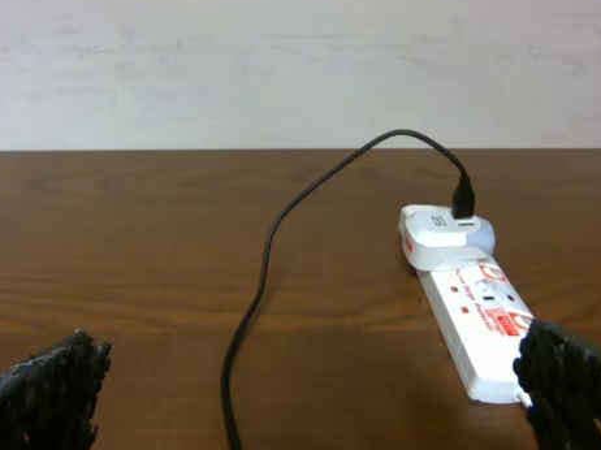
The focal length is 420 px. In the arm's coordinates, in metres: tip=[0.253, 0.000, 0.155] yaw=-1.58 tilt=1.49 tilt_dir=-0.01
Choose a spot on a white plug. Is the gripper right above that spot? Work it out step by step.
White plug: pixel (479, 308)
Spot straight below the gripper: below the image
Gap right in the image ≈ 0.129 m
Gap up in the image ≈ 0.165 m
Image right, in the arm's axes = (cos(yaw), sin(yaw)) = (cos(-1.58), sin(-1.58)) = (-0.009, -1.000)
Image up, in the arm's axes = (-sin(yaw), cos(yaw)) = (1.000, -0.009)
Move = gap right × image right + gap up × image up = 0.129 × (-0.009, -1.000) + 0.165 × (1.000, -0.009) = (0.164, -0.130) m
Goal = tip + move = (0.253, 0.000) + (0.164, -0.130) = (0.417, -0.130) m
Length of the move = √(0.164² + (-0.130)²) = 0.209 m
Lined up (within 0.02 m)? 0.209 ≥ 0.02, so no
